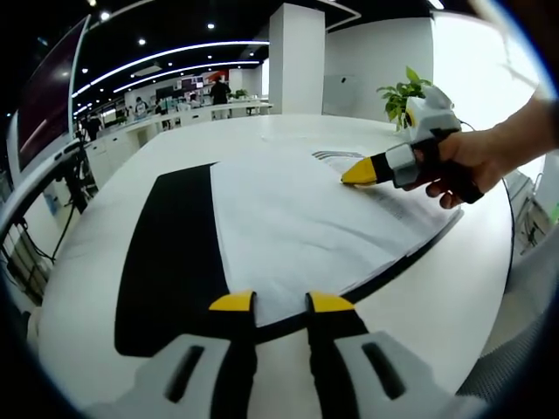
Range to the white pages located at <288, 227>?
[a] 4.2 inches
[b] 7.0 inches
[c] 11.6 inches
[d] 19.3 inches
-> b
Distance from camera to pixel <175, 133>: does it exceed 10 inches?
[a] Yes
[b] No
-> a
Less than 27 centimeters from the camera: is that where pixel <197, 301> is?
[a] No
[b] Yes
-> b
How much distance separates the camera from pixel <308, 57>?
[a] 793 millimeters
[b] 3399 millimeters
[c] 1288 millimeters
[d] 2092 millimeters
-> d
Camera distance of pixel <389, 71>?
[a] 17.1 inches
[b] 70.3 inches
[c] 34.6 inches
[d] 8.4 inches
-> b
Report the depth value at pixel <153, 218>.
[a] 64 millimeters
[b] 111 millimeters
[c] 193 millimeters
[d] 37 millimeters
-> c
